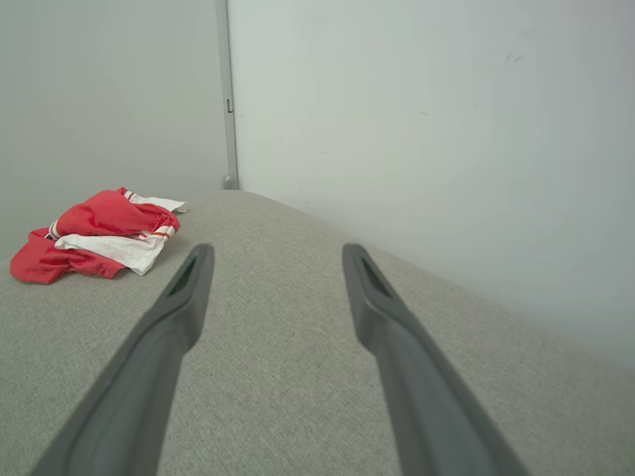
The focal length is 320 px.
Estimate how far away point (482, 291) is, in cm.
54.8
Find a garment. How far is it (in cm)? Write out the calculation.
Position in the image: (118, 217)
Edge pixels: (28, 240), (179, 227)
Size in pixels = sqrt((179 - 28)^2 + (240 - 227)^2) = 152 px
Physical size: about 20.7 cm
Distance from the camera = focal length * physical size / size in pixels = 320 * 20.7 / 152 = 43.6 cm
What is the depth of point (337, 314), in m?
0.336
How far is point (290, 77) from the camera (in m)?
0.737
